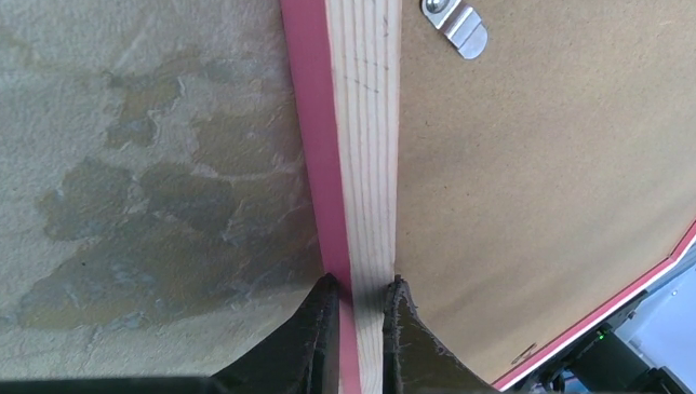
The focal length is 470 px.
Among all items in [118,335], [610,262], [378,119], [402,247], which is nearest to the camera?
[378,119]

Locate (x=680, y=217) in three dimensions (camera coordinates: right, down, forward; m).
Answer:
(0.239, 0.015, 0.310)

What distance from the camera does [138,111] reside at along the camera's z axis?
0.09 m

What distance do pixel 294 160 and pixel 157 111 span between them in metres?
0.03

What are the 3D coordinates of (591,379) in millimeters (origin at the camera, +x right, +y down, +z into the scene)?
(248, 186, 443)

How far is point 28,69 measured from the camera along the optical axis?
0.08m

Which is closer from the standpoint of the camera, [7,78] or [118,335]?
[7,78]

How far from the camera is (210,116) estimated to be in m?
0.10

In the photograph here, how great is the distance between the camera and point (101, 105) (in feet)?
0.28

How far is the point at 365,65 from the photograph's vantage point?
0.09 meters

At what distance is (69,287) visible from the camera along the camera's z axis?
0.344 ft

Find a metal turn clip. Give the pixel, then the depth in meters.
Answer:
(454, 21), 0.097 meters

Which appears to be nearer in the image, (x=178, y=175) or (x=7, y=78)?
(x=7, y=78)

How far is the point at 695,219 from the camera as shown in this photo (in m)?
0.34

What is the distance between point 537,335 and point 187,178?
277mm

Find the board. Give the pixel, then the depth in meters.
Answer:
[574, 109], 0.144 meters

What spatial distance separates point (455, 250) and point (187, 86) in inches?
4.29

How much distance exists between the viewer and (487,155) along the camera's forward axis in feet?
0.45
